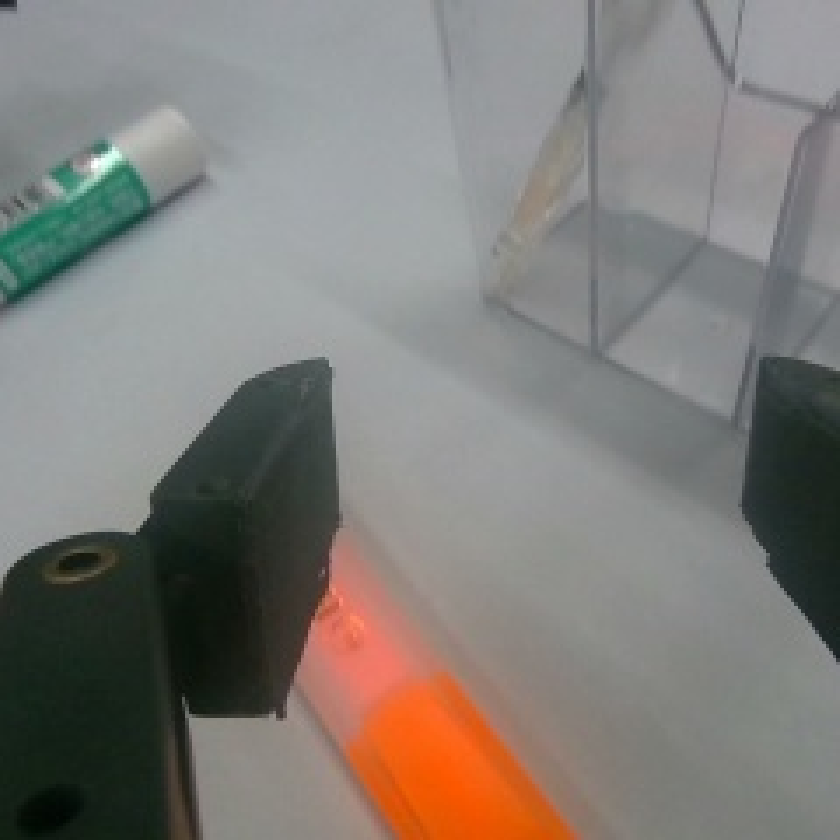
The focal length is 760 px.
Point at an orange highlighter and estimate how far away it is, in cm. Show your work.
Pixel: (449, 789)
Edge pixels: (352, 766), (458, 685)
Apparent size = √((458 - 352)² + (766 - 685)²) = 133 px
Physical size ≈ 2.4 cm
Depth = focal length · physical size / apparent size = 760 · 2.4 / 133 = 13.7 cm
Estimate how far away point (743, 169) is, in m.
0.133
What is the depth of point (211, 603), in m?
0.071
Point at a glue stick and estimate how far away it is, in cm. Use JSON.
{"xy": [64, 215], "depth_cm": 24.0}
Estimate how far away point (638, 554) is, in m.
0.169
